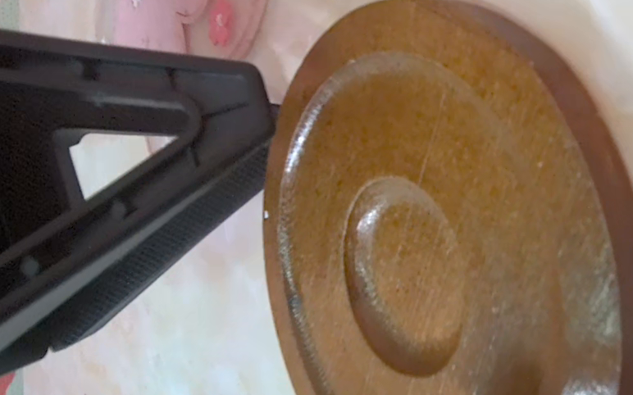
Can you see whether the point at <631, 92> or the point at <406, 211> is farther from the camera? The point at <406, 211>
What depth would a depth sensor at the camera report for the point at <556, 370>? About 8.5 centimetres
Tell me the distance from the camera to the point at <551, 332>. About 8.5 centimetres
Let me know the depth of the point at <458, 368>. About 10.4 centimetres
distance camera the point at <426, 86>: About 10.0 centimetres
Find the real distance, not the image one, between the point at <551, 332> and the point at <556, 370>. About 0.6 centimetres
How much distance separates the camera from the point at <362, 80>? About 11.4 centimetres
